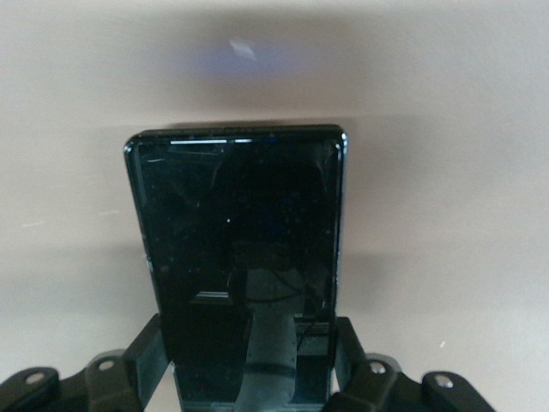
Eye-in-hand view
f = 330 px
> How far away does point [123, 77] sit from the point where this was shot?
4.7 inches
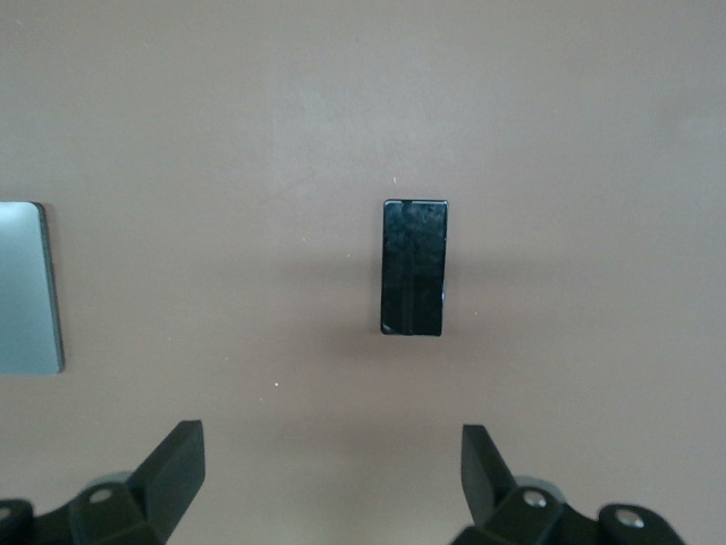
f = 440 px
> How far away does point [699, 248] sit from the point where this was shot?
19.5 inches
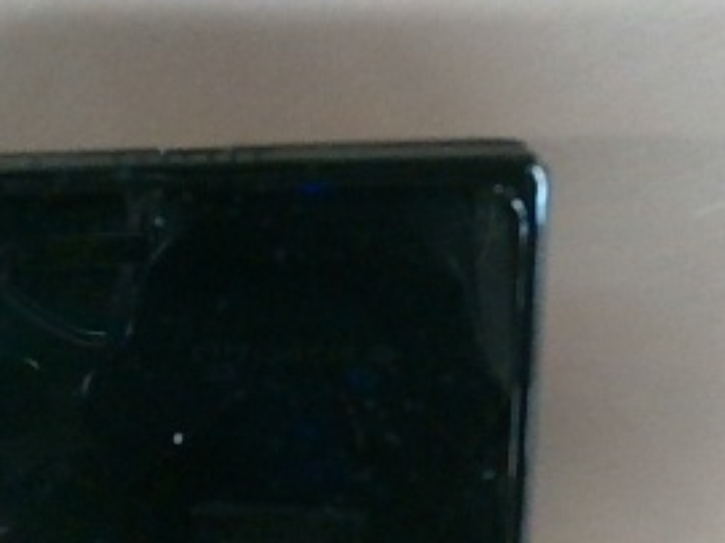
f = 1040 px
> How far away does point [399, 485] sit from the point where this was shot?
4.4 inches
